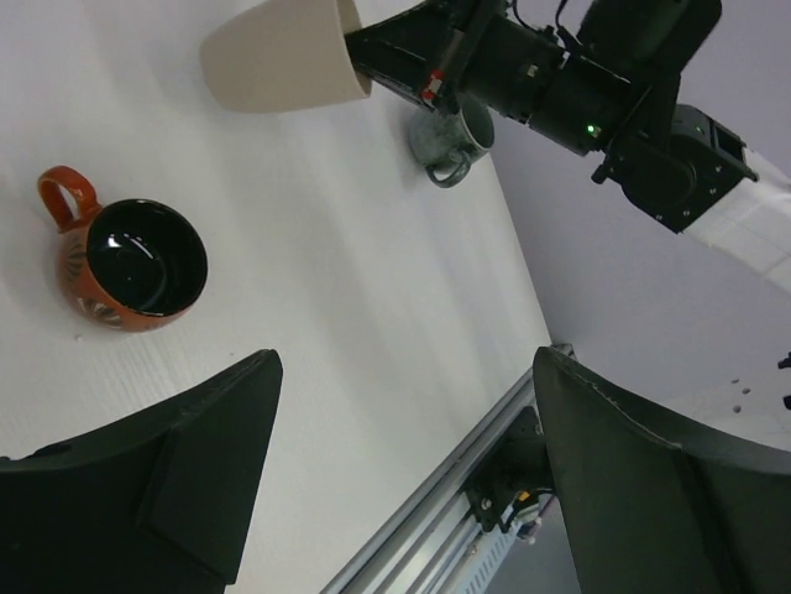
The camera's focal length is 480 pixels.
end effector tip to the orange mug near x=132, y=262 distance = 25.3 centimetres
